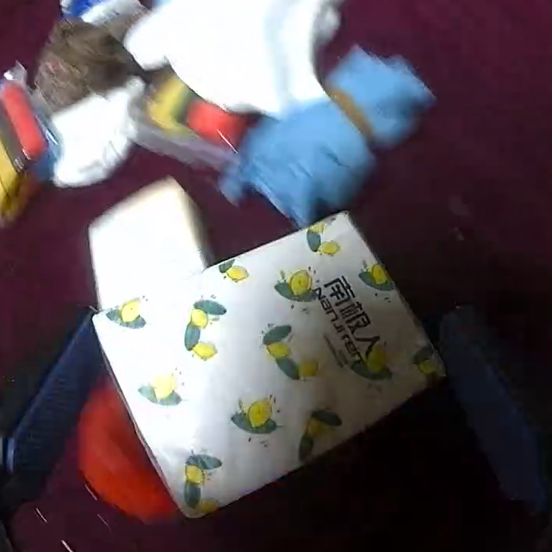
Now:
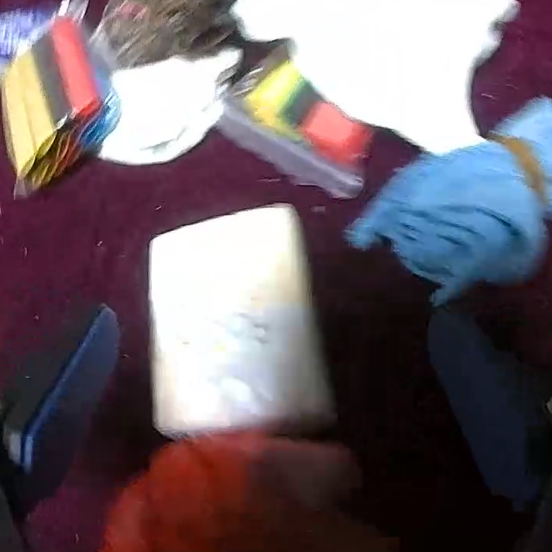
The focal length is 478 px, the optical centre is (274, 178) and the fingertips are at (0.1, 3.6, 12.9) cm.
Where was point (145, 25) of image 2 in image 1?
[65, 76]
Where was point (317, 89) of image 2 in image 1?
[197, 93]
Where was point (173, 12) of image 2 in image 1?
[84, 61]
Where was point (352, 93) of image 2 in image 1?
[216, 90]
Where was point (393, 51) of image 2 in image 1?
[242, 50]
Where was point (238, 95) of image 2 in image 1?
[145, 113]
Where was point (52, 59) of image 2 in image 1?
[5, 119]
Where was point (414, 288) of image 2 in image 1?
[283, 221]
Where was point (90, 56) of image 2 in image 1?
[34, 109]
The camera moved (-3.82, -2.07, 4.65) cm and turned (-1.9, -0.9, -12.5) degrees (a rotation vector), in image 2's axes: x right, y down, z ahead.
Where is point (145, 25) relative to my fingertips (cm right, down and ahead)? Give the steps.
In image 1: (65, 76)
Lens distortion: too large to triangulate
Depth ~ 18.5 cm
Right of the camera ~ -5.4 cm
Down from the camera ~ -6.3 cm
Offset = (right, down, depth) - fingertips = (-5.4, -6.3, 18.5) - (0.1, 3.6, 12.9) = (-5.5, -9.9, 5.6) cm
Between the fingers? no
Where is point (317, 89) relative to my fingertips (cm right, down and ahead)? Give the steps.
In image 1: (197, 93)
Lens distortion: small
With the camera's turn undone = (197, 93) rotated by (1.9, 0.9, 12.5) degrees = (226, 63)
Shift in x = 226 - 317 = -91 px
Pixels from centre = 226 - 274 = -48 px
Depth = (focal length * move right - pixels from centre * move ahead) / shift = (478 * (-3.82) - (-48) * 4.65) / (-91) = (-1825.96 - (-223.2)) / (-91) = -1602.76 / (-91) = 17.6 cm
Right of the camera = (x - centre x) * depth / focal length = (317 - 274) * 17.6 / 478 = 1.6 cm
Down from the camera = (y - centre y) * depth / focal length = (89 - 178) * 17.6 / 478 = -3.3 cm
Offset = (right, down, depth) - fingertips = (1.6, -3.3, 17.6) - (0.1, 3.6, 12.9) = (1.5, -6.9, 4.7) cm
Between the fingers? no
